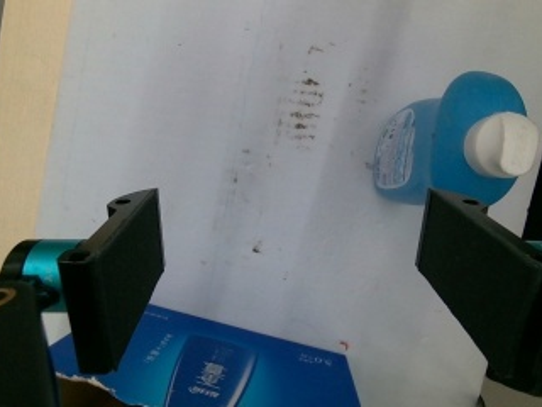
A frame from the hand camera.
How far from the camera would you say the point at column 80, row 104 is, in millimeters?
389 mm.
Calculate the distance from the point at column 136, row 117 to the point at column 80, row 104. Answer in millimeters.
64 mm.
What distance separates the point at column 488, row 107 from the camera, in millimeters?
203 mm.
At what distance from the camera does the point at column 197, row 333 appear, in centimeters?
35.7 cm.
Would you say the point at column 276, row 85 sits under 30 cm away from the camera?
No.
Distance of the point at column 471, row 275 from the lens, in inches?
3.4 in.
